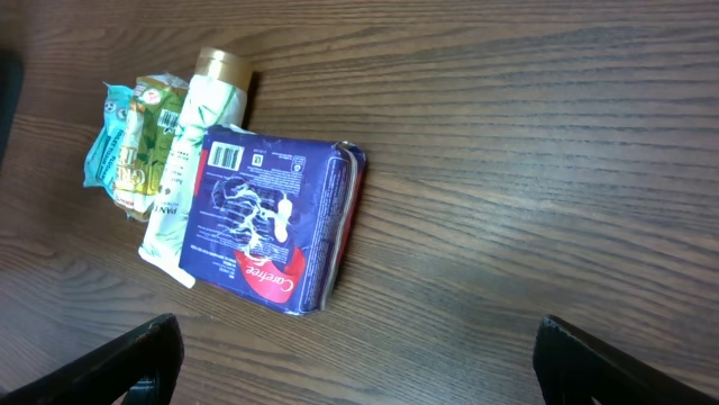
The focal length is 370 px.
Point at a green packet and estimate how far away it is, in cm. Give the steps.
Position in the image: (161, 90)
Opposite edges: (126, 210), (165, 74)
Span in the image = √((165 - 126)² + (210 - 74)²) = 141 px
Physical span ≈ 13.3 cm
Distance from the camera = focal length × physical span / span in the image = 370 × 13.3 / 141 = 34.9 cm
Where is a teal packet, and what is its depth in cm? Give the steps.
Position in the image: (101, 161)
Opposite edges: (97, 185), (116, 86)
Span in the image = √((116 - 97)² + (185 - 86)²) = 101 px
Physical span ≈ 10.9 cm
Distance from the camera = focal length × physical span / span in the image = 370 × 10.9 / 101 = 39.9 cm
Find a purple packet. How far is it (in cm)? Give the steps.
Position in the image: (275, 183)
Opposite edges: (255, 301), (287, 138)
Span in the image = √((287 - 255)² + (301 - 138)²) = 166 px
Physical span ≈ 11.8 cm
Distance from the camera = focal length × physical span / span in the image = 370 × 11.8 / 166 = 26.3 cm
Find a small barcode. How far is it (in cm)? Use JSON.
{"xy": [226, 153], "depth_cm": 27.7}
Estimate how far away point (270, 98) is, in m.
0.34
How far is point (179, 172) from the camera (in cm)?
30.9
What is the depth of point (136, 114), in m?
0.33
